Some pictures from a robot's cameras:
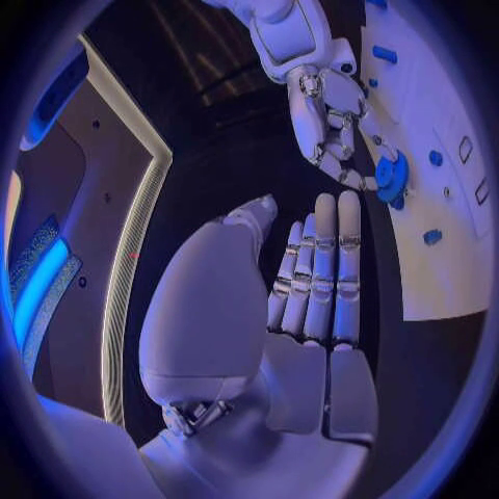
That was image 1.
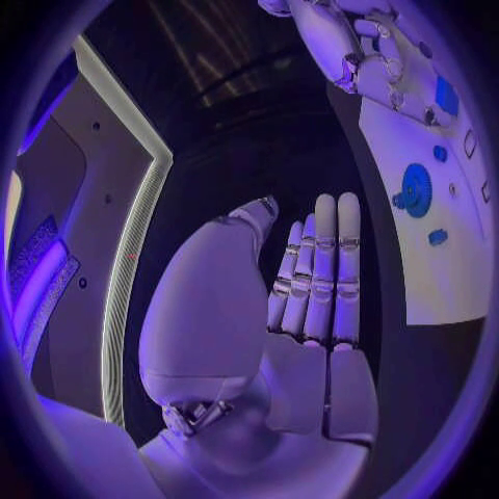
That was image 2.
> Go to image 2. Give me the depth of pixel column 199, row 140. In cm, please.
I'd say 134.3 cm.
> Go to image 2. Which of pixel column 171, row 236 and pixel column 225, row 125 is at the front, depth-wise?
The nearer one is pixel column 171, row 236.
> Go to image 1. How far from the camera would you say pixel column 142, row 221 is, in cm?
Close to 115.4 cm.
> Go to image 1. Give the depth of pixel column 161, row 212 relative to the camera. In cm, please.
It's roughly 115.5 cm from the lens.
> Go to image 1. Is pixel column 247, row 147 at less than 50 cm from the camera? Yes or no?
No
